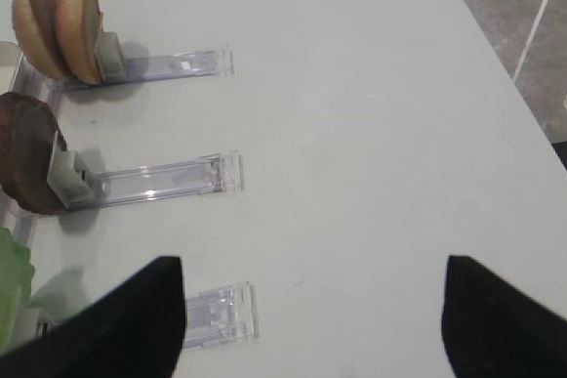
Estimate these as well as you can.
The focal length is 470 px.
Does the end effector need a leftward or rightward shift to align with the meat patties at (28, 164)? Reply in plain English.
For alignment with the meat patties at (28, 164), the direction of travel is left.
move needed by the fingertips to reach the bun halves at (60, 25), gripper frame
Report lengths in cm. Round it. Reply in plain English.
In gripper coordinates, the offset from the fingertips to the bun halves at (60, 25) is 21 cm to the left, 5 cm up and 33 cm forward.
whats the distance gripper tips -> the lettuce at (11, 281)
Report lengths in cm. Round it. Reply in plain English.
Right now, the lettuce at (11, 281) is 23 cm from the gripper tips.
Project the fingertip-to-meat patties at (28, 164) vector onto the approach axis: how long is it? Report lengths in cm. Round it. Reply in plain English.
The along-axis distance from the fingertips to the meat patties at (28, 164) works out to 21 cm.
